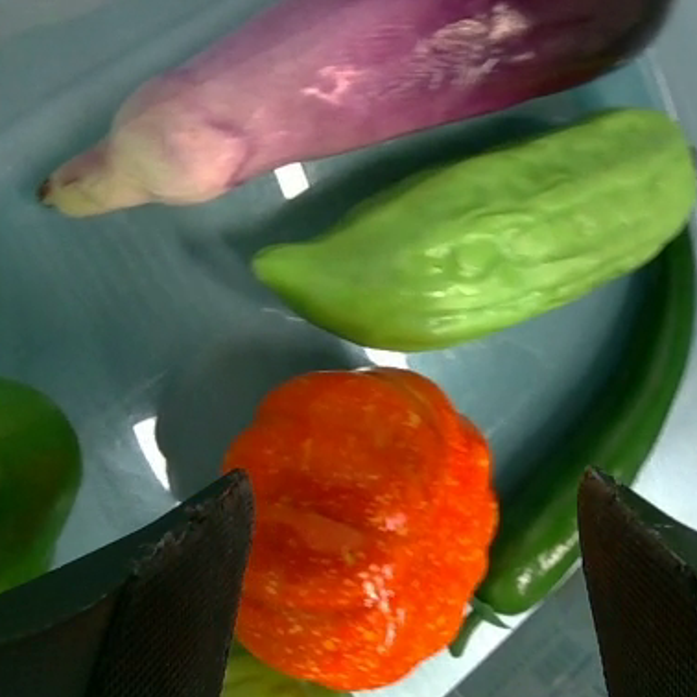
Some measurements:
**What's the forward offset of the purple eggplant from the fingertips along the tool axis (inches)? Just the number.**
3.3

